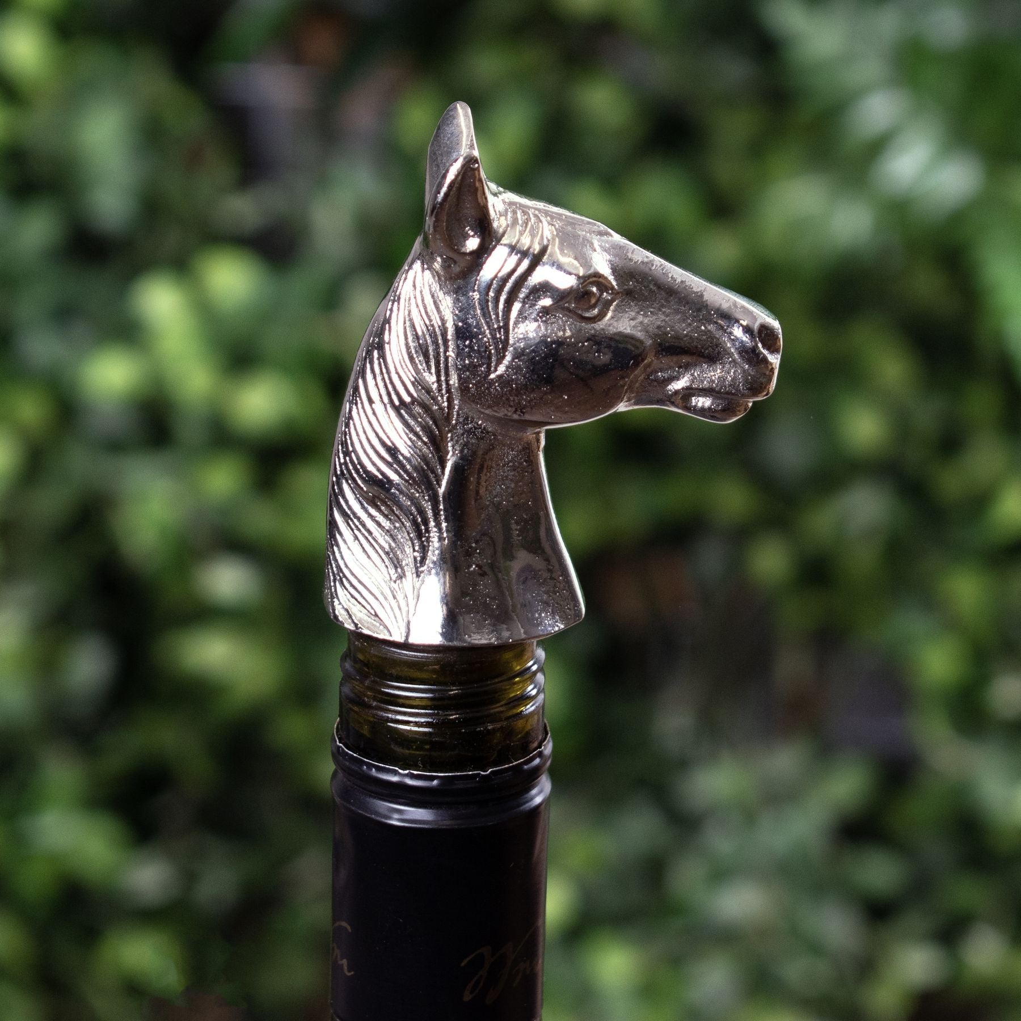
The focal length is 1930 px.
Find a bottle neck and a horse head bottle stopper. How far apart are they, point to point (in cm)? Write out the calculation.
Bottle neck: pixel (441, 704), depth ≈ 26.8 cm
Horse head bottle stopper: pixel (496, 393), depth ≈ 26.3 cm
Difference in the image plane ≈ 4.4 cm
Depth difference = 26.8 − 26.3 = 0.5 cm
Distance = √(difference in the image plane² + depth difference²) = √(4.4² + 0.5²) = 4.4 cm
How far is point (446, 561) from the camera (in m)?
0.267
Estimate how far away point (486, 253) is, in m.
0.260
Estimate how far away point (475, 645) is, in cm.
26.6
